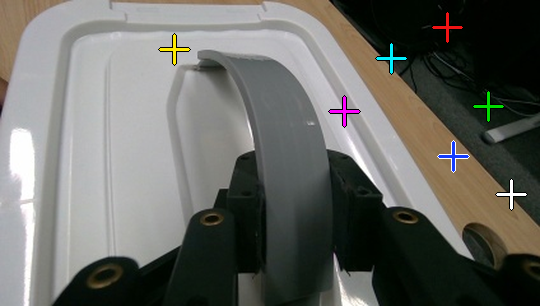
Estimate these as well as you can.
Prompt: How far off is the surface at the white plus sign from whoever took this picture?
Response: 3.9 feet.

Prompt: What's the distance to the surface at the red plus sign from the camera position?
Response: 5.1 feet.

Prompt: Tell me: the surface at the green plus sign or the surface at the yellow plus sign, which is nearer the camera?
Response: The surface at the yellow plus sign.

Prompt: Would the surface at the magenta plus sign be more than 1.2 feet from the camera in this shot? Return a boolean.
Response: False

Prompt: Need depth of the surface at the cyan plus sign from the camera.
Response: 5.1 feet.

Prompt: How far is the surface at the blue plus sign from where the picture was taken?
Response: 1.1 feet.

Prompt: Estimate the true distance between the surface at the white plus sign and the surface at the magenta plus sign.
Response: 4.5 feet.

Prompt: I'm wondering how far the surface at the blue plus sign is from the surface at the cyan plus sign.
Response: 4.7 feet.

